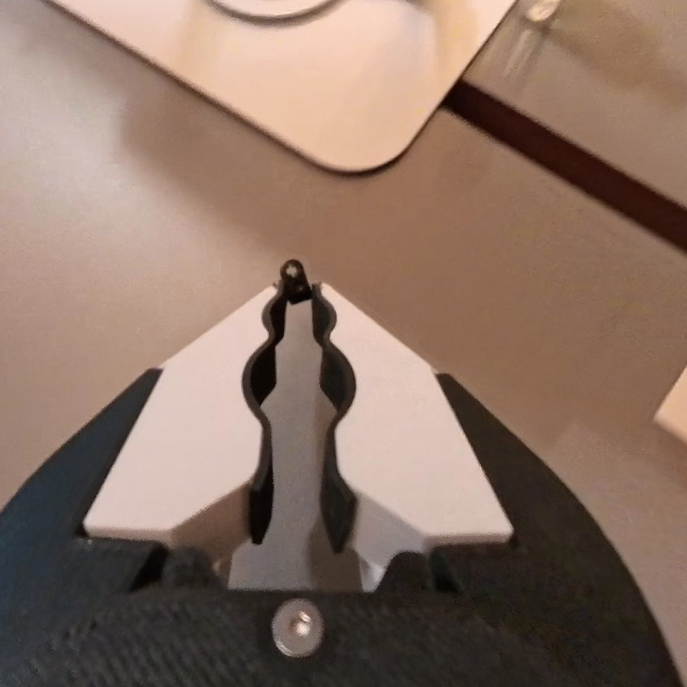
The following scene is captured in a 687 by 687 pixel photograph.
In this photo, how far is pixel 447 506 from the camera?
0.070m

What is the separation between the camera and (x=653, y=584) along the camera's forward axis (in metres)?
0.173

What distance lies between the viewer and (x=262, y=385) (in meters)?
0.105

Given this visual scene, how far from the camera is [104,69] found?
0.195 m

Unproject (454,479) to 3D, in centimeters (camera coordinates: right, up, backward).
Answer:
(1.7, -2.2, -7.5)

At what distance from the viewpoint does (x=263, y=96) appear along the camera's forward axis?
0.194 m

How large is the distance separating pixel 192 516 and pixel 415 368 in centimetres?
5.4

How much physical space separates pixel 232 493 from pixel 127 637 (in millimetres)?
23

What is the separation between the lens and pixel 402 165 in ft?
0.650

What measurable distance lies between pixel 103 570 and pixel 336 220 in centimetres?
16.1

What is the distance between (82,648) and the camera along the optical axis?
0.047 m

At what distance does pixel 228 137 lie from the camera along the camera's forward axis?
0.194 metres

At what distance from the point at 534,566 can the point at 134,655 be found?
0.052 meters

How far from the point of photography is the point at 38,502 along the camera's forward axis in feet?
0.210

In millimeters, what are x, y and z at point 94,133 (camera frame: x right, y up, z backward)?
(-117, 99, -189)

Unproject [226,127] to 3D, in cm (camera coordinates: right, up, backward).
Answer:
(-5.5, 10.1, -19.5)

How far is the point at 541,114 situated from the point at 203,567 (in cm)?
23.1
